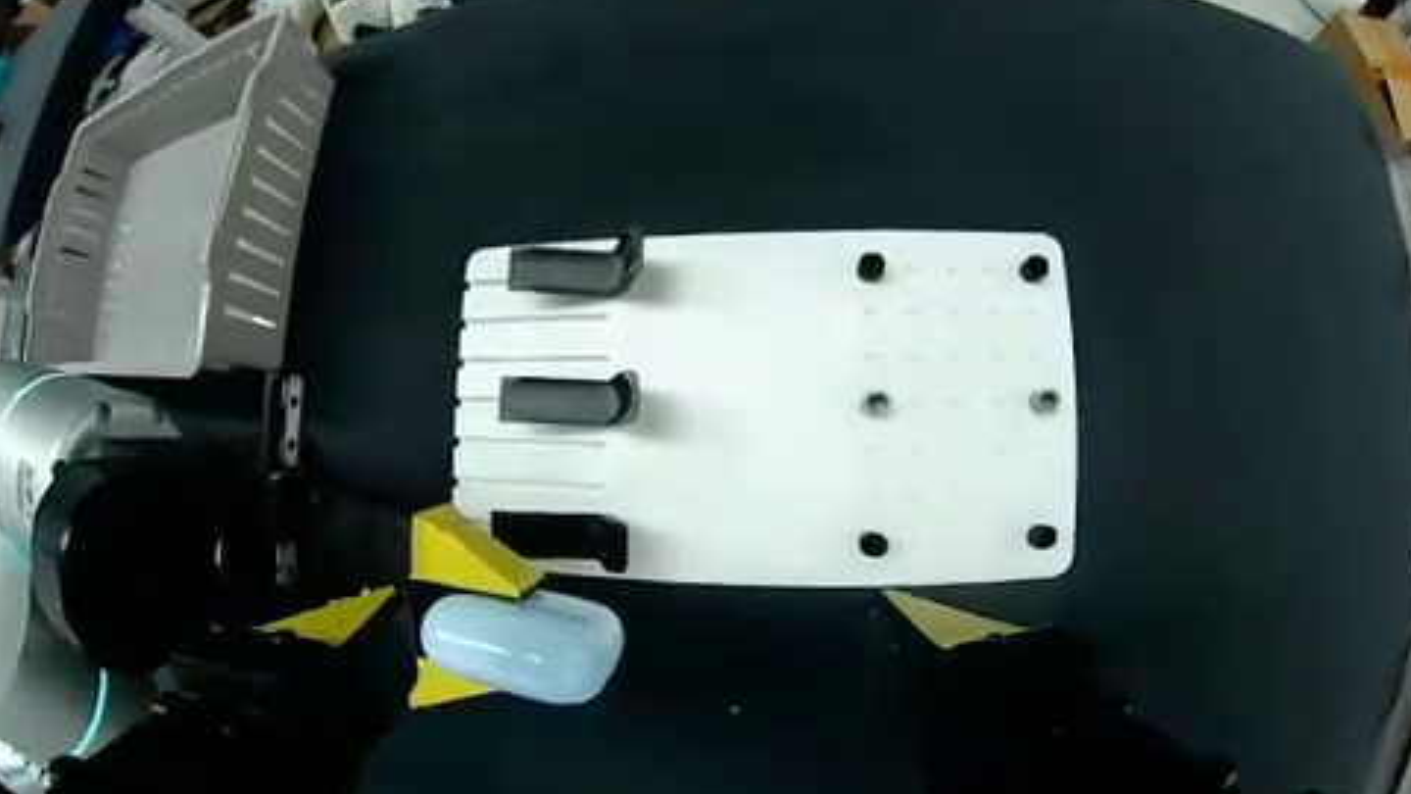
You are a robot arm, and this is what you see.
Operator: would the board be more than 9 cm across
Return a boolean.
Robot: True
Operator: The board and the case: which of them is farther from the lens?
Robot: The board, I'd say.
